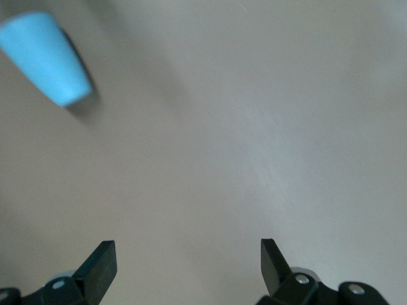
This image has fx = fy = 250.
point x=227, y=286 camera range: 0.512 m.
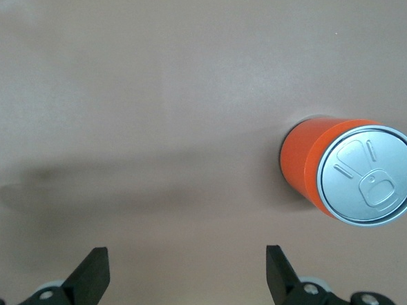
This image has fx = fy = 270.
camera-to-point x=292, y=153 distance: 0.533 m.
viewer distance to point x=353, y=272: 0.656 m.
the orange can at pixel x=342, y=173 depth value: 0.423 m.
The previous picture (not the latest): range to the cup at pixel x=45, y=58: 0.317 m.
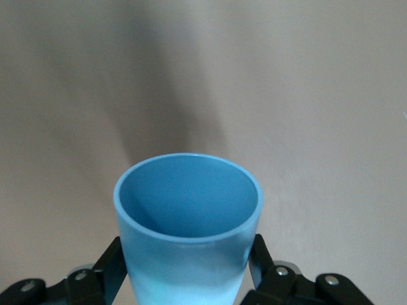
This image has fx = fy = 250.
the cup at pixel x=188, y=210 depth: 0.188 m.
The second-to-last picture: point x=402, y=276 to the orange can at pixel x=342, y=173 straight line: 0.450 m.
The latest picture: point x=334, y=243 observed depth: 0.273 m.
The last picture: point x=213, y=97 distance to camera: 0.249 m.
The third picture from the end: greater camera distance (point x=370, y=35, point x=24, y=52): Point x=370, y=35.
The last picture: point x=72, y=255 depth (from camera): 0.288 m.
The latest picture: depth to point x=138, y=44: 0.239 m.
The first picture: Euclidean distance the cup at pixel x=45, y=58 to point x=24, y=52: 0.023 m.
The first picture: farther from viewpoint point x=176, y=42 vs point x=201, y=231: Point x=201, y=231.
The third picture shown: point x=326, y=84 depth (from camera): 0.241 m.
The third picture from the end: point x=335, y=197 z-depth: 0.453 m.
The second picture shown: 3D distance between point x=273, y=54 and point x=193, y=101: 0.203 m.
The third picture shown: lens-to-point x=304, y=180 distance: 0.264 m.
